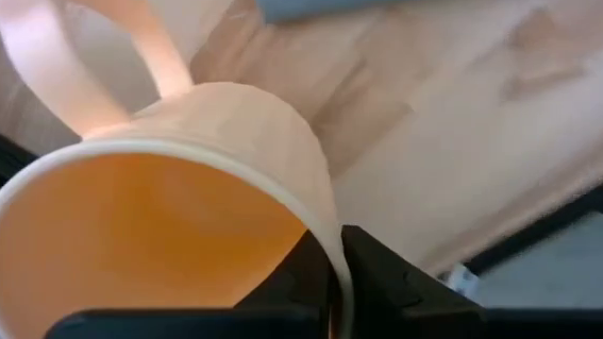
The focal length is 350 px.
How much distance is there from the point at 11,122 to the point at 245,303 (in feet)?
0.677

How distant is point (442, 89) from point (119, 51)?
6.67 inches

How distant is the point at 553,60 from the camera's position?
0.180 m

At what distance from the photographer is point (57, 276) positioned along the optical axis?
0.100 metres

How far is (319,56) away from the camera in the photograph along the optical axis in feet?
0.579

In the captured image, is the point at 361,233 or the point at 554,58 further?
the point at 554,58

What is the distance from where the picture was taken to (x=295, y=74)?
18.1 cm

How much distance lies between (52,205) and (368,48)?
0.487ft

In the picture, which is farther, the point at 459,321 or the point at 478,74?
the point at 478,74

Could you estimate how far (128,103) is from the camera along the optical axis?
18.7 centimetres

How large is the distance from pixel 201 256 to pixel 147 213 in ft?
0.092

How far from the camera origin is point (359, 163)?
212 millimetres

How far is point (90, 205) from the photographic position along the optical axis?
0.108 metres

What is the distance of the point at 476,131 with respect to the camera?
0.202 m

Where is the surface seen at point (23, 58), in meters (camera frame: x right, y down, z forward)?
(-0.066, -0.026, 0.082)

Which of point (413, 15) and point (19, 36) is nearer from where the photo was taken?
point (19, 36)

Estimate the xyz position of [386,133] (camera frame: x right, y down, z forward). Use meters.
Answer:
(0.050, -0.021, 0.201)

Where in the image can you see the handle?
[55,55]

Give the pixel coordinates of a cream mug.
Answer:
[173,226]
